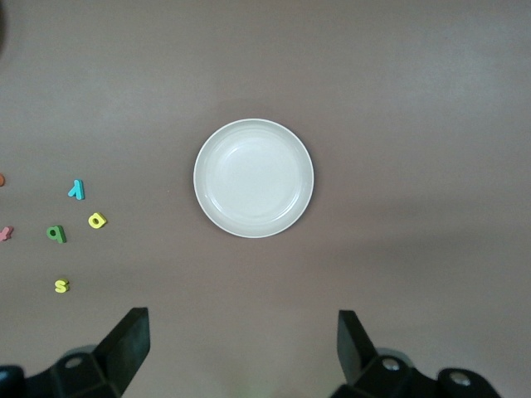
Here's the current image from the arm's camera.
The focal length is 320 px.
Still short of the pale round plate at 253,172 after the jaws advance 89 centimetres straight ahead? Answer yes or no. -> No.
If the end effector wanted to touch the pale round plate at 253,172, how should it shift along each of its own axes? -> 1.0 centimetres to the left, 6.3 centimetres up, 39.7 centimetres forward.
